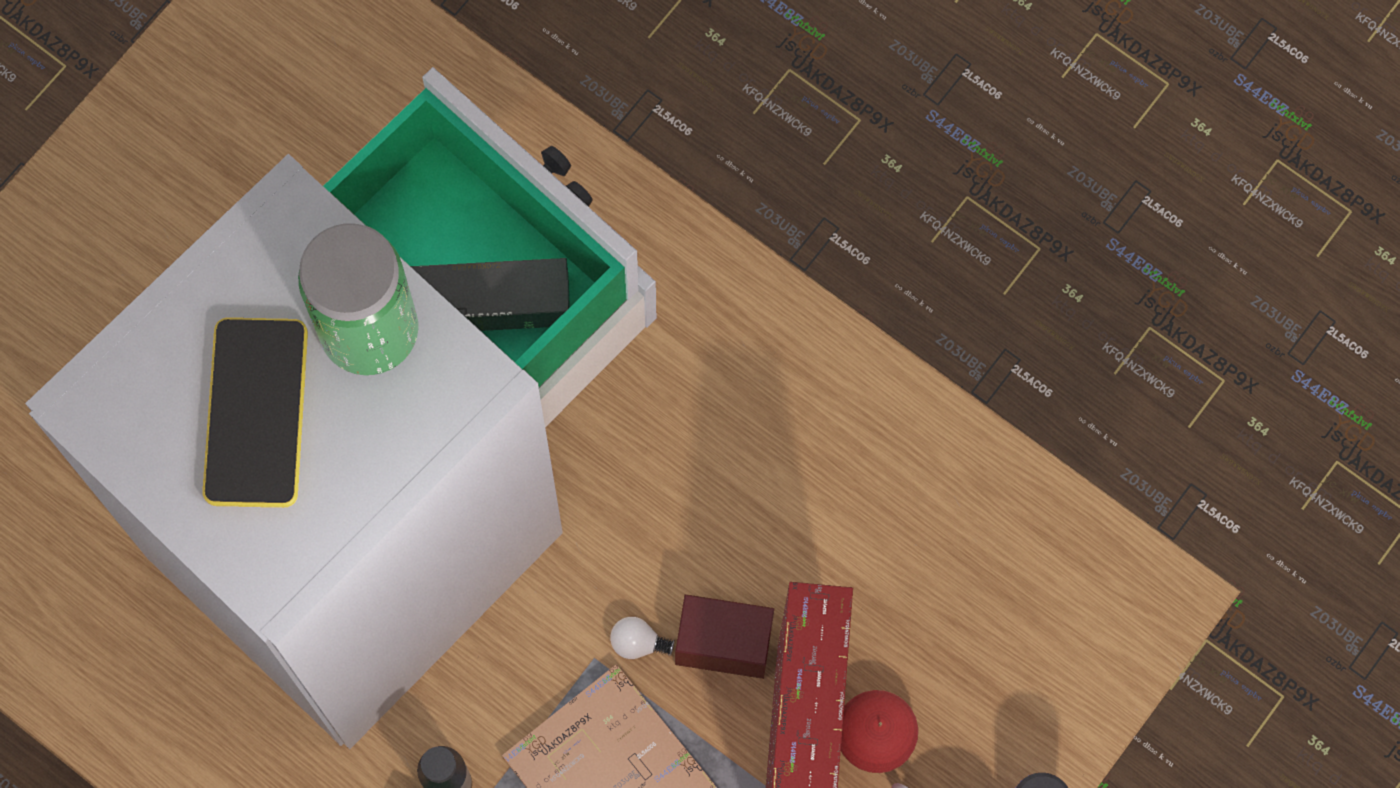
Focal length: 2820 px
Question: Need depth of the bulb located at 637,639 from the camera.
Answer: In this image, the depth of the bulb located at 637,639 is roughly 2.58 meters.

Question: Does the jar located at 358,299 appear deeper in the image than the block located at 724,636?
Answer: No

Question: How far into the scene is the phone located at 255,412, counting from the camera?
Answer: Measured from the camera, the phone located at 255,412 is 2.15 meters away.

Question: At what distance from the camera does the spot at 609,207 appear?
Answer: The spot at 609,207 sits 2.74 meters from the camera.

Question: What's the distance to the spot at 1136,653 from the camera position?
Answer: In this image, the depth of the spot at 1136,653 is roughly 2.62 meters.

